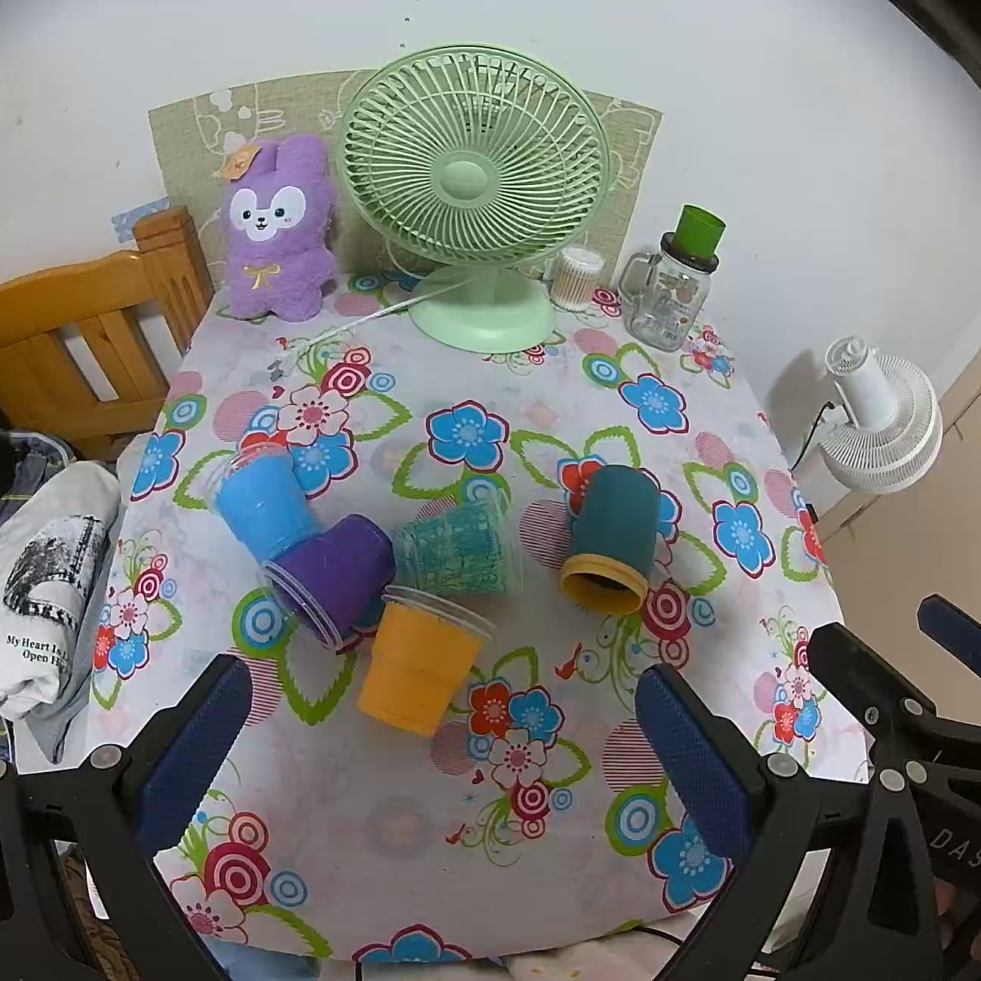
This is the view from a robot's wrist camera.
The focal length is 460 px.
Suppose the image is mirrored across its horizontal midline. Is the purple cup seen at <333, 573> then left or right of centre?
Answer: left
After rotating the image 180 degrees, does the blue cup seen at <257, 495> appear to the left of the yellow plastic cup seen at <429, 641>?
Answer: no
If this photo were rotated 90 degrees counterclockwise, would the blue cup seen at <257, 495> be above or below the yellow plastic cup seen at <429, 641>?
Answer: below
